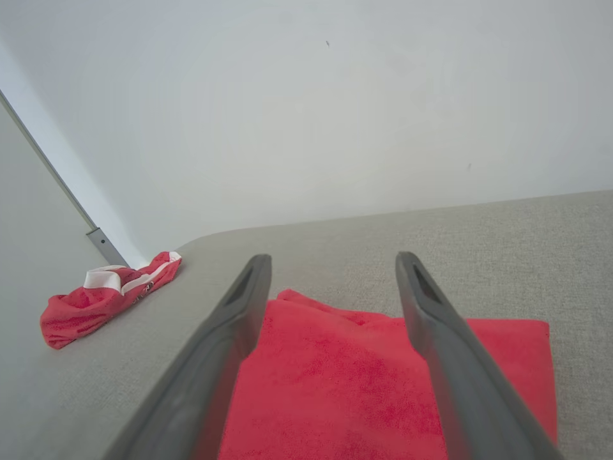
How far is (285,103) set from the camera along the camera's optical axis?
61.3 cm

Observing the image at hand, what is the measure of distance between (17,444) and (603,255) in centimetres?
57.1

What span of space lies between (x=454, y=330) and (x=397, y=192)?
0.531 m

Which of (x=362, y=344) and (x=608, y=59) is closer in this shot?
(x=362, y=344)

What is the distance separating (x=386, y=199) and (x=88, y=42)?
0.797 metres

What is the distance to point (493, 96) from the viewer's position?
0.430 meters

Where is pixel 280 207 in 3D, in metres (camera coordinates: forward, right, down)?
(0.745, -0.060, -0.052)

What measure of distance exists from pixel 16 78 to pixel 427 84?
114.3cm

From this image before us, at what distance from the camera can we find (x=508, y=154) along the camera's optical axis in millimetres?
450

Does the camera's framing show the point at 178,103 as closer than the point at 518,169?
No

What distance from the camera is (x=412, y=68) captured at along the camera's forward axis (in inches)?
18.51

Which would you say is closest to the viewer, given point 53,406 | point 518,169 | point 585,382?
point 585,382

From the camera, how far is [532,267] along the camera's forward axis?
22.5 cm

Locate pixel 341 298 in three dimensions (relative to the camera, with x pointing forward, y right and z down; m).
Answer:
(0.283, 0.032, 0.063)

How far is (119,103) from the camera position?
0.855m

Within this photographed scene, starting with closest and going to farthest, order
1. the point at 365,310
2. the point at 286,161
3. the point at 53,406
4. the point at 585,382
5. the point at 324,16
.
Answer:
the point at 585,382 → the point at 365,310 → the point at 53,406 → the point at 324,16 → the point at 286,161

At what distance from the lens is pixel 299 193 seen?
2.287ft

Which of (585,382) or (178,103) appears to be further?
(178,103)

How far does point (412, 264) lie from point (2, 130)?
4.052 feet

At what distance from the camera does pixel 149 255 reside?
1.178 m

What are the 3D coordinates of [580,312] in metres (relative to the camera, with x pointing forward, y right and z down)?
(0.174, 0.177, 0.052)

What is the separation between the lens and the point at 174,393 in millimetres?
63

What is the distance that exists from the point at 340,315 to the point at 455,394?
0.193 meters
